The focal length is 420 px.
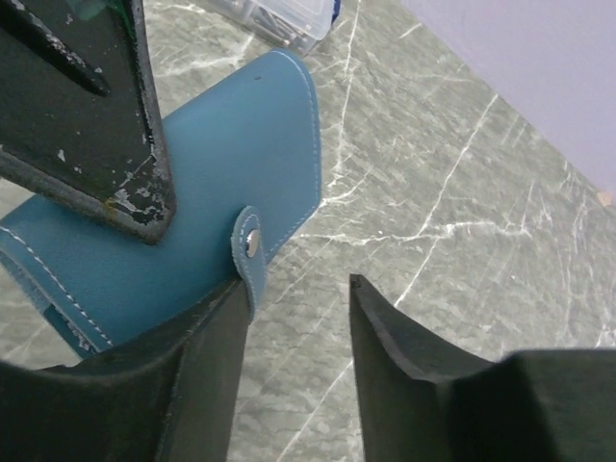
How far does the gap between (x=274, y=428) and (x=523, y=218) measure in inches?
15.88

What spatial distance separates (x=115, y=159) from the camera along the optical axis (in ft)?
0.290

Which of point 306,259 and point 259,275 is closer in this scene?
point 259,275

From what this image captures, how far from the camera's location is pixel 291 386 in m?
0.287

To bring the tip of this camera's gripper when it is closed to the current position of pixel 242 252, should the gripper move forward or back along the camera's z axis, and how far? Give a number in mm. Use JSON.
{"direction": "back", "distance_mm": 25}

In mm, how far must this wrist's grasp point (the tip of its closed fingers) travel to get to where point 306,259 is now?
179

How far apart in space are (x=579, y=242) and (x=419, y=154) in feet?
0.982

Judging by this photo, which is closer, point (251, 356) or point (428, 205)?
point (251, 356)

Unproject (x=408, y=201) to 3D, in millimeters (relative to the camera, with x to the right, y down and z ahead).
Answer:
(99, -29, 412)

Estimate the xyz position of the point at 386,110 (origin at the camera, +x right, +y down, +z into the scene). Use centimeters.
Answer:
(8.4, -12.9, 44.3)

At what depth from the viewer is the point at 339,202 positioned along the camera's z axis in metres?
0.365

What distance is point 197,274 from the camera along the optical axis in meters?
0.119

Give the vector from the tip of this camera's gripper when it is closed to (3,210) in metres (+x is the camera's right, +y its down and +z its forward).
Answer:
(-0.168, -0.030, 0.085)

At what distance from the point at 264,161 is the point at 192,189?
27 millimetres

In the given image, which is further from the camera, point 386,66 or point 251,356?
point 386,66

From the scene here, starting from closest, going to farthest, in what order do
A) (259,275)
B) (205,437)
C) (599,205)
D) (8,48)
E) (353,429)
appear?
(8,48) < (205,437) < (259,275) < (353,429) < (599,205)

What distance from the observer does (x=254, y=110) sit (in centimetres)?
12.4

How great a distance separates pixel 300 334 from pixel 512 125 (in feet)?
1.503

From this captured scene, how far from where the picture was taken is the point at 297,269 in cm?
32.2

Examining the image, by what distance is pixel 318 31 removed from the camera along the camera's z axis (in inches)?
14.60

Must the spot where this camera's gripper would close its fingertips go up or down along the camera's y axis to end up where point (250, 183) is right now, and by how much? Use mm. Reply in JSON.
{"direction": "up", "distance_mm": 32}

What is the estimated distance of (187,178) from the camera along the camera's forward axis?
110mm

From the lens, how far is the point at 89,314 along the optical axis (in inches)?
3.73

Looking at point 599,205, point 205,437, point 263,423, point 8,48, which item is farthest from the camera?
point 599,205

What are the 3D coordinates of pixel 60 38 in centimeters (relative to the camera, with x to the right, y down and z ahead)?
(-4.4, -3.4, 7.4)

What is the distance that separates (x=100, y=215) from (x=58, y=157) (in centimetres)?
1.4

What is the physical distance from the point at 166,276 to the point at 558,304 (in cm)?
51.3
